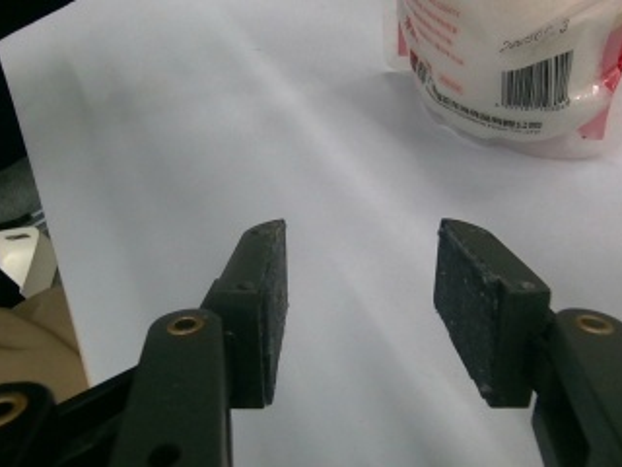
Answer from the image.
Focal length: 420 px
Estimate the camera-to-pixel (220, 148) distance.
23.6 centimeters.
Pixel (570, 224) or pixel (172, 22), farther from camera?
Pixel (172, 22).
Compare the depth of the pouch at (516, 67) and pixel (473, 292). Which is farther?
The pouch at (516, 67).
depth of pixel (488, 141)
19.4 centimeters.
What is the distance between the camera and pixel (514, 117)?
16.0 centimeters.
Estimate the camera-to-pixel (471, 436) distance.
13.6 centimeters.
